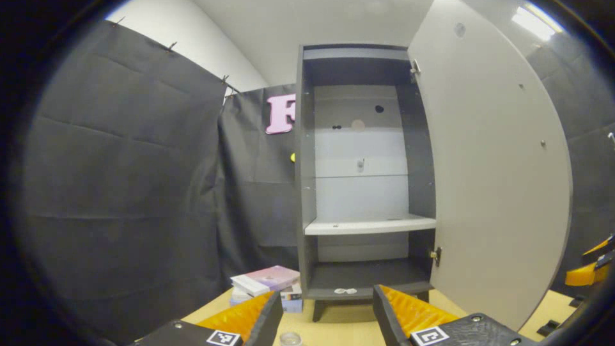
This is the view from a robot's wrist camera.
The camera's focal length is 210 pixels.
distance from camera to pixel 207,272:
92.4 centimeters
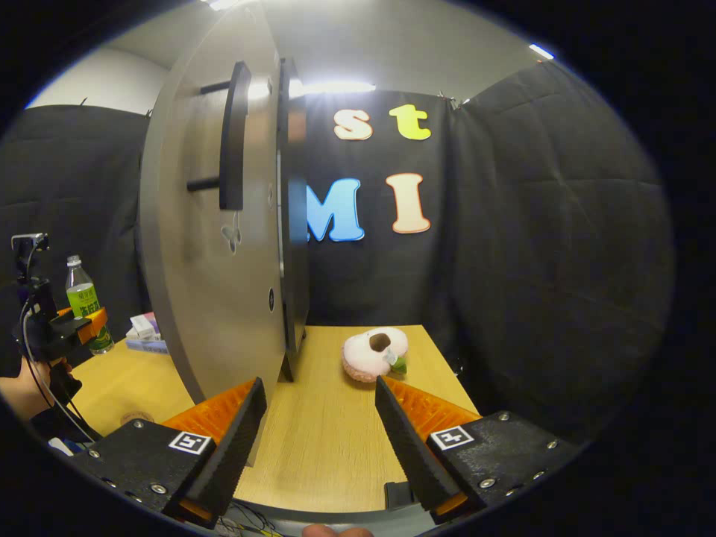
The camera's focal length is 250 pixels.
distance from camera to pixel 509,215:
72.6 centimeters
